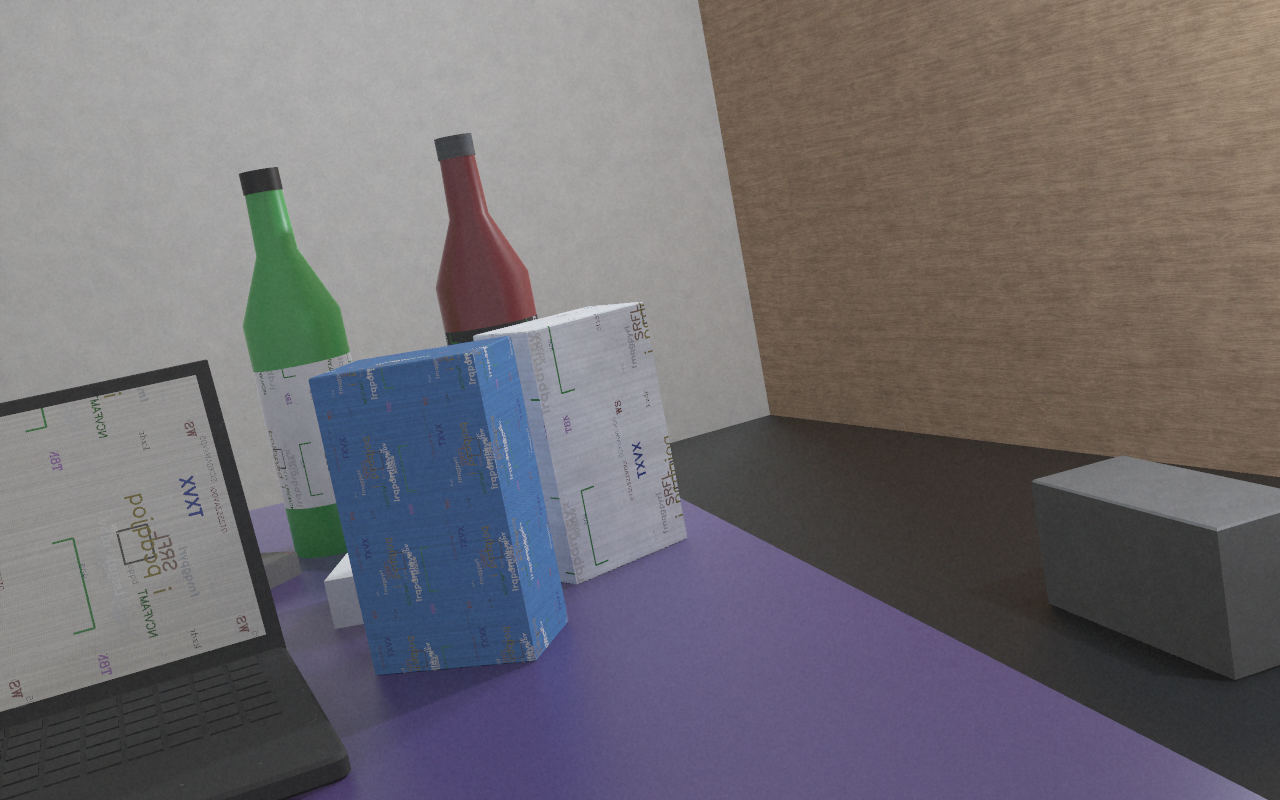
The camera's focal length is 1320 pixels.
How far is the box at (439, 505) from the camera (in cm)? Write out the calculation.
Real span ≈ 17.1 cm
Edges: (408, 352), (472, 666)
Span in pixels = √((472 − 408)² + (666 − 352)²) = 320 px
Depth = focal length × real span / span in pixels = 1320 × 17.1 / 320 = 70.5 cm
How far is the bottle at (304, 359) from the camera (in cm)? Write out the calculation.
Real span ≈ 7.5 cm
Edges: (253, 372), (349, 349)
Span in pixels = √((349 − 253)² + (372 − 349)²) = 99 px
Depth = focal length × real span / span in pixels = 1320 × 7.5 / 99 = 100.0 cm
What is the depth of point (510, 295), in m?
1.039
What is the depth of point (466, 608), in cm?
70.1
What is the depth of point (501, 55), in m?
4.673
